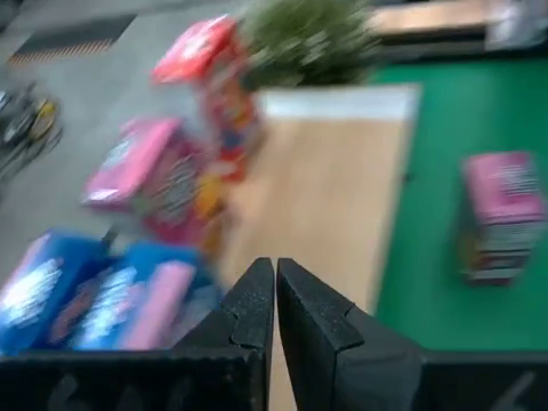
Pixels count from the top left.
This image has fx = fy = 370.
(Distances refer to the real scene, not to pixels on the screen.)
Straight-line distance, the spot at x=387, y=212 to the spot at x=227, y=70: 0.171 m.
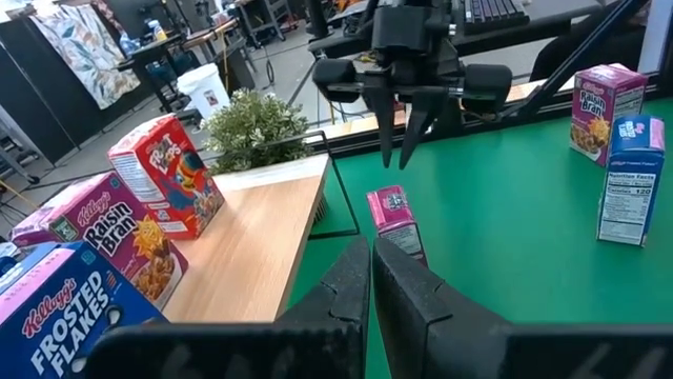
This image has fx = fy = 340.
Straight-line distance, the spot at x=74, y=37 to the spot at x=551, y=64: 5.192 m.
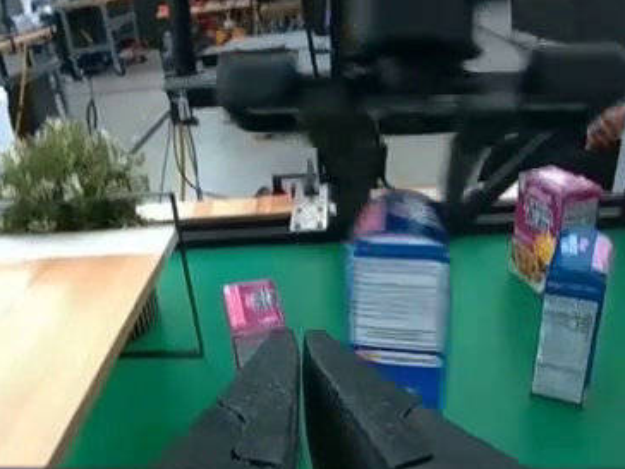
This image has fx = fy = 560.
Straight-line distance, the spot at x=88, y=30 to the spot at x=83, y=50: 0.214 m.
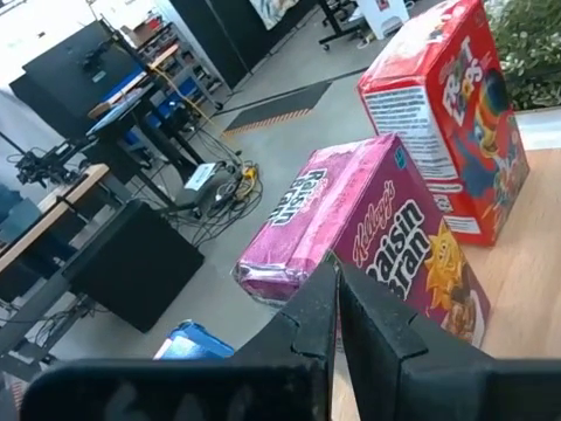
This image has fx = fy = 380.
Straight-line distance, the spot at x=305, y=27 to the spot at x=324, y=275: 5.720 m.
